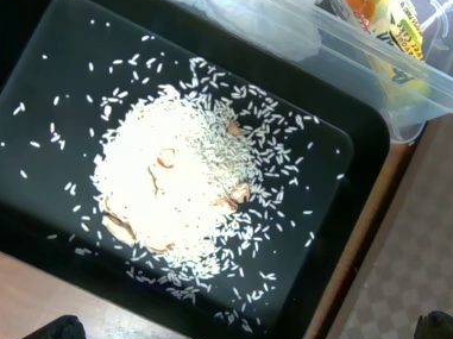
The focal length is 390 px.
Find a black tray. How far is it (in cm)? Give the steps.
Position in the image: (10, 209)
Edge pixels: (82, 285), (205, 21)
Size in the image = √((205 − 82)² + (285 − 21)²) = 291 px
Physical size ≈ 19.5 cm
Depth = focal length × physical size / size in the image = 390 × 19.5 / 291 = 26.1 cm
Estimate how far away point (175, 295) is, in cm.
27.9
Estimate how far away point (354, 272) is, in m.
0.295
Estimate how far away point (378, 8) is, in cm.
28.4
